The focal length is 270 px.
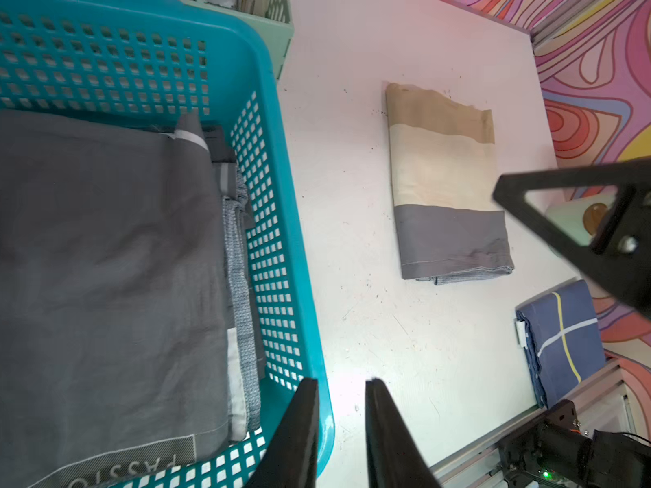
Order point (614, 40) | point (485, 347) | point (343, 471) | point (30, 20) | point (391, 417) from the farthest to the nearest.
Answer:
1. point (614, 40)
2. point (485, 347)
3. point (343, 471)
4. point (30, 20)
5. point (391, 417)

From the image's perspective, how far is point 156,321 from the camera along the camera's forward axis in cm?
20.8

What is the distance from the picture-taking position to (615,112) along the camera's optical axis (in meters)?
0.531

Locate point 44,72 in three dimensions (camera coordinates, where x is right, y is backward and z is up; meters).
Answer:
(-0.216, -0.221, 0.124)

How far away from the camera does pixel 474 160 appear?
1.537 ft

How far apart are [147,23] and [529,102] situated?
0.693 meters

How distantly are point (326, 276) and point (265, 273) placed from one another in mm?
98

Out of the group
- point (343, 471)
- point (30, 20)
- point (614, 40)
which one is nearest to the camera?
point (30, 20)

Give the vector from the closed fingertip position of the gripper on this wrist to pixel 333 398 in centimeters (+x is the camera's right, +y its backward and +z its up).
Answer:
(0.5, -22.8, -12.1)

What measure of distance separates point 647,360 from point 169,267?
2.807 feet

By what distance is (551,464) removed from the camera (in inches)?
15.61

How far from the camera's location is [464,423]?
0.389 metres

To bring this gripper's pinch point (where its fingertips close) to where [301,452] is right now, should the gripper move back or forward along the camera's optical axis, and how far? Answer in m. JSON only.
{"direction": "back", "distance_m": 0.028}

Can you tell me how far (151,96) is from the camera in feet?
0.861

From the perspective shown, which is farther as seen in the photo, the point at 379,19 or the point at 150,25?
the point at 379,19

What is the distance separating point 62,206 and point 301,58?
1.015 ft

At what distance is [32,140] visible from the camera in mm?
197

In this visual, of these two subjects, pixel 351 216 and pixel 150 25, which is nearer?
pixel 150 25

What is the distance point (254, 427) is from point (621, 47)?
2.915 feet

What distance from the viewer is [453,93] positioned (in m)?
0.475

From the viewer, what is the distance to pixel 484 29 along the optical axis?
1.764ft

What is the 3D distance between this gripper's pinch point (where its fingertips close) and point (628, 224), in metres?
0.157

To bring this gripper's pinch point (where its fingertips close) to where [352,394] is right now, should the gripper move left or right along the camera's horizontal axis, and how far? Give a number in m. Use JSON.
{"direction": "right", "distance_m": 0.028}

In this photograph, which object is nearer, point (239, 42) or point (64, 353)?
point (64, 353)

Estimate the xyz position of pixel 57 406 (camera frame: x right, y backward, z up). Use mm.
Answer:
(-173, -188, -99)

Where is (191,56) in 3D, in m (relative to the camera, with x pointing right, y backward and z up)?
(-0.113, -0.236, 0.149)

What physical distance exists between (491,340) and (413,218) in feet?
0.763
